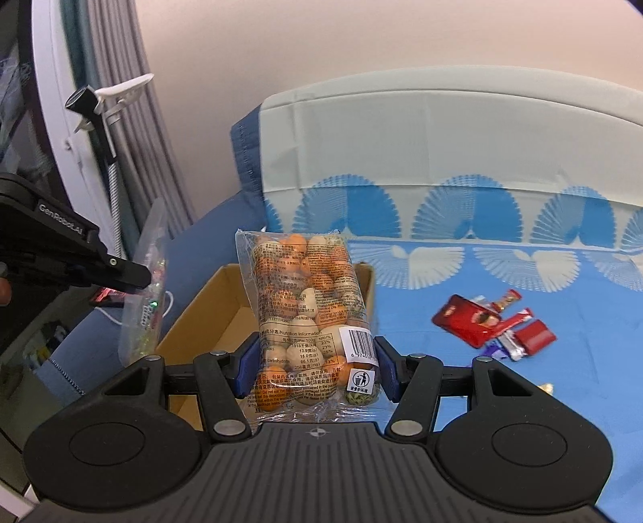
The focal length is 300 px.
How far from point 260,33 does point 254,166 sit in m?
0.434

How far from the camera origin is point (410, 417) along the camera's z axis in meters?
0.061

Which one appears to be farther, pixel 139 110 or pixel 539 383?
pixel 139 110

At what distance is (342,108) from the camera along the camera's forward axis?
0.611 metres

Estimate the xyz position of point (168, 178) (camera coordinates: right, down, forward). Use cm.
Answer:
(-56.1, -33.7, 98.4)

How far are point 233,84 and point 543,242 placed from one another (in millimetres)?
980

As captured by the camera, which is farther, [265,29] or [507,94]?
[265,29]

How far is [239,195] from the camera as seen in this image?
81.7cm

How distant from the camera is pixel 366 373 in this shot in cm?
11.2

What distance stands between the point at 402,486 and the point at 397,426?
0.018 metres

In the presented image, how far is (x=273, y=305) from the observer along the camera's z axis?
136mm

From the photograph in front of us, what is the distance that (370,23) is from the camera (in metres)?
0.579

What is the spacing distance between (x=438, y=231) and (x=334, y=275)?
0.574 m

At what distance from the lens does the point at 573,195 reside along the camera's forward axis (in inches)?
19.37

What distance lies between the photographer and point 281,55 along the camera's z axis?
2.301ft

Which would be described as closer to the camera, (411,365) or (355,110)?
(411,365)

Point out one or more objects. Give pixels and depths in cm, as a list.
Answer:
- red packet (466,320): 46.8 cm
- cardboard box (209,314): 49.5 cm

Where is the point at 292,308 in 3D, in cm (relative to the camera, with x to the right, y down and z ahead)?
(-1.2, 1.8, 13.6)
